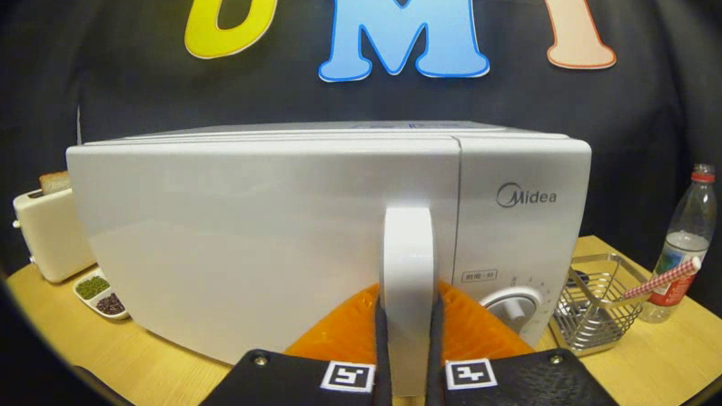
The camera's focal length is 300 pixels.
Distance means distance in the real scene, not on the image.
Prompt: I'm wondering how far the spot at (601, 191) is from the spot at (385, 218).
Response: 21.3 in

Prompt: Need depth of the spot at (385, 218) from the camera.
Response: 4.8 in

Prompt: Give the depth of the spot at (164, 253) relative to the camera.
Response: 6.2 in

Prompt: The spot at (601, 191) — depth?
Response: 17.0 in

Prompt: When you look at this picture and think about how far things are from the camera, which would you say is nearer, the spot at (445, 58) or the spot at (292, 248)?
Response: the spot at (292, 248)

